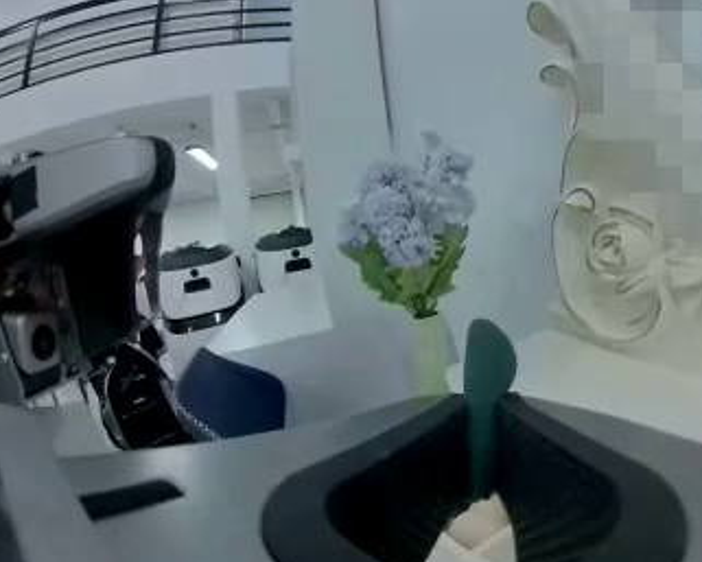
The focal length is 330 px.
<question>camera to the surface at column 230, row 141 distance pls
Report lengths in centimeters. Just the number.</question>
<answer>299.5</answer>
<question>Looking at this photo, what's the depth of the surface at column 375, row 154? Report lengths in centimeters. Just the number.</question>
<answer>87.0</answer>
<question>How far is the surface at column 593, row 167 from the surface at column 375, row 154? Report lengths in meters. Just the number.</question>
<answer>0.731</answer>
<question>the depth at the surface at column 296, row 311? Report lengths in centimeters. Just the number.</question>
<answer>119.1</answer>
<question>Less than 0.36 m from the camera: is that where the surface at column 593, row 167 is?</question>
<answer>yes</answer>
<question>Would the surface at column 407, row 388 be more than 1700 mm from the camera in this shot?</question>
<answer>no</answer>
